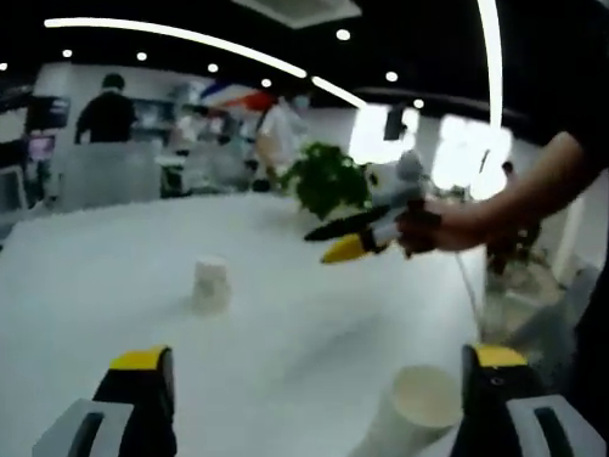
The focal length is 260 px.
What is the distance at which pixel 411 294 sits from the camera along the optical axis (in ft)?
1.813

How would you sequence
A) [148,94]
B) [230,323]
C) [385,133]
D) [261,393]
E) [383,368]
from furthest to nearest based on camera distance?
1. [148,94]
2. [385,133]
3. [230,323]
4. [383,368]
5. [261,393]

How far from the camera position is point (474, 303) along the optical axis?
21.22 inches

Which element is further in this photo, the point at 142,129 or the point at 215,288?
the point at 142,129

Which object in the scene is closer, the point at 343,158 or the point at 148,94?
the point at 343,158

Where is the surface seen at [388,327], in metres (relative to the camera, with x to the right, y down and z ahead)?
(0.150, 0.176, 0.423)

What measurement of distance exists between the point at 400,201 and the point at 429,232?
60 millimetres

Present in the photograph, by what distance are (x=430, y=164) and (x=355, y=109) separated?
6.712ft

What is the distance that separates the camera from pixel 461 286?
24.78 inches

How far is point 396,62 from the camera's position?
3386 millimetres

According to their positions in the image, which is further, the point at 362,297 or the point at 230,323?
the point at 362,297

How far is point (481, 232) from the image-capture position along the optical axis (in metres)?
0.292

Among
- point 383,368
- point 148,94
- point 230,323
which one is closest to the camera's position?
point 383,368

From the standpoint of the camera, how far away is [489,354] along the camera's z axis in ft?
0.252

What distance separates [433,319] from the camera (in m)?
0.461

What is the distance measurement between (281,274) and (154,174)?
2.685ft

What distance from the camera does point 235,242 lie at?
0.698 m

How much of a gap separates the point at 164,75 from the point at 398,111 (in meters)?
4.293

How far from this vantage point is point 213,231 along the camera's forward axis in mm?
758

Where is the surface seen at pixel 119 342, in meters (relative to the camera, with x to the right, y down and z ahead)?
(-0.263, 0.156, 0.271)

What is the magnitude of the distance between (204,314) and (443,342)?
1.374 feet

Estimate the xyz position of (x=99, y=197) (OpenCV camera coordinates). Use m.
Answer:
(-0.825, -0.135, 0.794)

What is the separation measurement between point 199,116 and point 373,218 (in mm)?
4964
